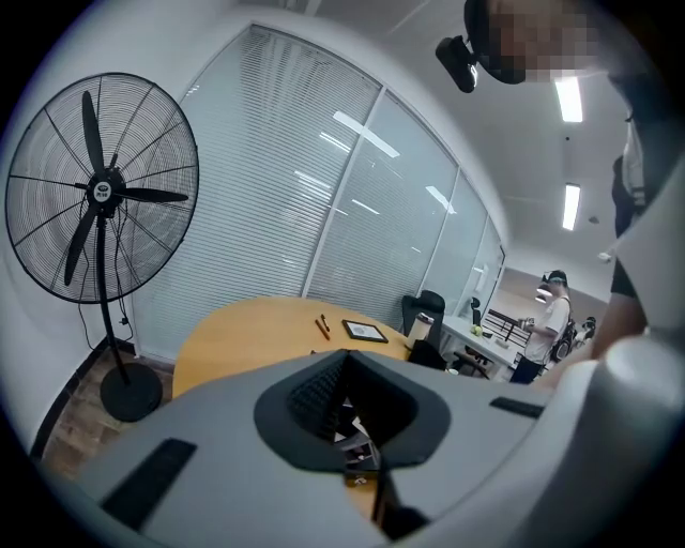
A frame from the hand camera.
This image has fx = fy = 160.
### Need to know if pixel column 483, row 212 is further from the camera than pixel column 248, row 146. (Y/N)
Y.

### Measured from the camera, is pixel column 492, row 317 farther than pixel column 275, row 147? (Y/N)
Y.

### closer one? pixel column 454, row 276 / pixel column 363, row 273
Pixel column 363, row 273.

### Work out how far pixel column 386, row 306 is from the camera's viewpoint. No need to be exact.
4 ft.

